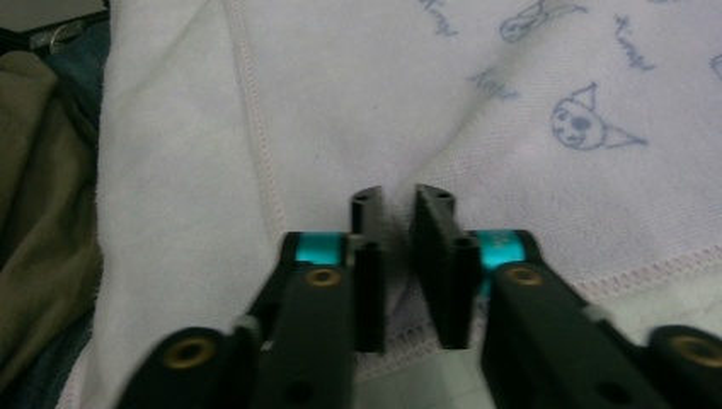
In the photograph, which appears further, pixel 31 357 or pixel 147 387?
pixel 31 357

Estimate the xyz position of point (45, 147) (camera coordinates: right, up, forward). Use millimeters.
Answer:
(-203, 36, 236)

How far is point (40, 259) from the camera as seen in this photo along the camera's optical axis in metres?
0.21

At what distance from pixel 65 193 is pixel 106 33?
18.2 centimetres

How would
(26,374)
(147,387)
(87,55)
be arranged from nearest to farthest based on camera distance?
(147,387) < (26,374) < (87,55)

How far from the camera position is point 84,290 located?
0.21 m

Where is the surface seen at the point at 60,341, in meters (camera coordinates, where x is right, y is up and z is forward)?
(-0.163, -0.075, 0.199)

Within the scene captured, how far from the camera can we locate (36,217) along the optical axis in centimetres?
21.9

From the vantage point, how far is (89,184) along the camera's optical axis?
0.24 m

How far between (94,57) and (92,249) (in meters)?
0.19

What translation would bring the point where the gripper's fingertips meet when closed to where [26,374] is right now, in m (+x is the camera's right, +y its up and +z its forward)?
(-0.184, -0.083, 0.081)

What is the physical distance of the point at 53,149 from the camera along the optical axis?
0.24 m

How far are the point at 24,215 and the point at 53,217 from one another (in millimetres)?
14

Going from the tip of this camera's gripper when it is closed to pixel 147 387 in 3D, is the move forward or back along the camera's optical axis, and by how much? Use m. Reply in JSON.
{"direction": "back", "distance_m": 0.063}

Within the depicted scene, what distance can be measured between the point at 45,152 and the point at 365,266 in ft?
0.85

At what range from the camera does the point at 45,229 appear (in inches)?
8.51

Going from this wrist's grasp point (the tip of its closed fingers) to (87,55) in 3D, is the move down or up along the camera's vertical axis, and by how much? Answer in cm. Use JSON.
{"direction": "up", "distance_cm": 13.4}

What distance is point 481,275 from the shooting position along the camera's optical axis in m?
0.08

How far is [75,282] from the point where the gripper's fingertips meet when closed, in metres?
0.20

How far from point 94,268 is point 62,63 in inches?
7.91

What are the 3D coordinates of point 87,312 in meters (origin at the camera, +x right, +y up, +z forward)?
(-0.157, -0.063, 0.211)

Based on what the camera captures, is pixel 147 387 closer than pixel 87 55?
Yes

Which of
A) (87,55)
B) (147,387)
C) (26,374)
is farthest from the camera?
(87,55)

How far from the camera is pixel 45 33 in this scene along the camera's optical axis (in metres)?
1.02

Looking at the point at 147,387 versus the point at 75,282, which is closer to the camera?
the point at 147,387

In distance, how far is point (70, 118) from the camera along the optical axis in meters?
0.26

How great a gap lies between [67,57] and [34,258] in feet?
0.66
